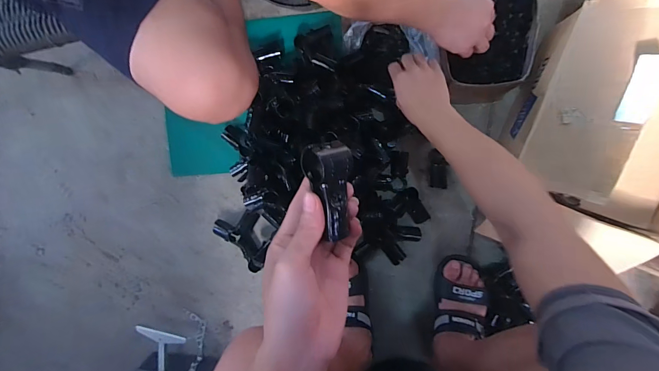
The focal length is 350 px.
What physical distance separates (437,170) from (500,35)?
27.2cm

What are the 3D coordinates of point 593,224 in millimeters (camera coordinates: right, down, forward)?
(433, 63, 570)

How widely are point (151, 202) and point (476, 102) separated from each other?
2.461ft

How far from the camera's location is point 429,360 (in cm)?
74.0

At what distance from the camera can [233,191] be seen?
770mm

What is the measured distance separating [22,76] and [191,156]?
1.366ft

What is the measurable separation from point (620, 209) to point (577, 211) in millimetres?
166

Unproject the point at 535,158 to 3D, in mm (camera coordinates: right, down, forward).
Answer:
(333, -43, 561)

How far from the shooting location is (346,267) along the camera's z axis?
1.058 feet

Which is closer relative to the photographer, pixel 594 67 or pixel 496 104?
pixel 594 67

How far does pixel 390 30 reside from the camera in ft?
2.29

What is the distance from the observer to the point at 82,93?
0.79 metres

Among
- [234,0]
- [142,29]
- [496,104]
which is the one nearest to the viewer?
[142,29]

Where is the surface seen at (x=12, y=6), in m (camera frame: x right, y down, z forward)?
(-0.515, -0.290, 0.564)

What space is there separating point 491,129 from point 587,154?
22.3cm

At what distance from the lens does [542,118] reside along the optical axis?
1.855ft

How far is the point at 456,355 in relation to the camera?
640 mm

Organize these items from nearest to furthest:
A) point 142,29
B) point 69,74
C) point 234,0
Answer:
point 142,29, point 234,0, point 69,74

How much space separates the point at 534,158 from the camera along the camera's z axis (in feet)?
1.85

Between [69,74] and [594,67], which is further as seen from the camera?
[69,74]

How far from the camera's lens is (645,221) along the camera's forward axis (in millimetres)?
616

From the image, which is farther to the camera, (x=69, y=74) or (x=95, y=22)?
(x=69, y=74)

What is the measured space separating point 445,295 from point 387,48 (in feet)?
1.71
